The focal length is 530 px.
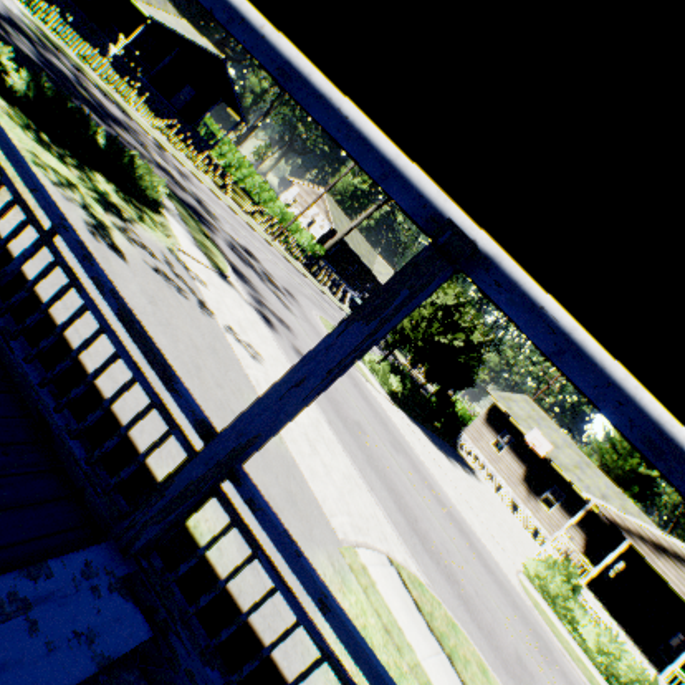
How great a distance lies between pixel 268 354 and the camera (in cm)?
1508

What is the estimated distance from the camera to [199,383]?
33.0 ft

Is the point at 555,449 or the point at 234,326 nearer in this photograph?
the point at 234,326

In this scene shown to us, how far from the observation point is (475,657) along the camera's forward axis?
10835 mm

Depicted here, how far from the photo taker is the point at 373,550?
1061 centimetres

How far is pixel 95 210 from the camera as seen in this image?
40.6ft

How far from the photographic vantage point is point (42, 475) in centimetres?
403

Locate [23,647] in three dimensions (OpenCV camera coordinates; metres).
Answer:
(-1.61, 1.55, 2.97)

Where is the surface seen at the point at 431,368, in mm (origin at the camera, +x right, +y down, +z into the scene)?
(5457, 1468, 31987)

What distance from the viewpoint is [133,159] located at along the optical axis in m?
15.8

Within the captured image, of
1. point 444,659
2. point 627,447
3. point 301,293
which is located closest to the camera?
point 444,659

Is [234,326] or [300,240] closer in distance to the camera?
[234,326]

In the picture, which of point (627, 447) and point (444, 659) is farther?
point (627, 447)

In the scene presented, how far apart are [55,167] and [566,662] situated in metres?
20.6

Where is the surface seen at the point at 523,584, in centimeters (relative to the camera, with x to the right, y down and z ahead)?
(703, 926, 2054)

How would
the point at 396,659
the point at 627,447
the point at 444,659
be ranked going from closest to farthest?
1. the point at 396,659
2. the point at 444,659
3. the point at 627,447

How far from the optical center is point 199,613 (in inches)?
228

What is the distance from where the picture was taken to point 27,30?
862 inches

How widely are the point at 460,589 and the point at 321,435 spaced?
5291 millimetres

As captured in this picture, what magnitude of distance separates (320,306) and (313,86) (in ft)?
99.0

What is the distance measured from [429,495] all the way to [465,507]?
489 cm

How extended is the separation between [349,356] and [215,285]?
13.2 metres

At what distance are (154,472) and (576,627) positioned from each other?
20.6 meters
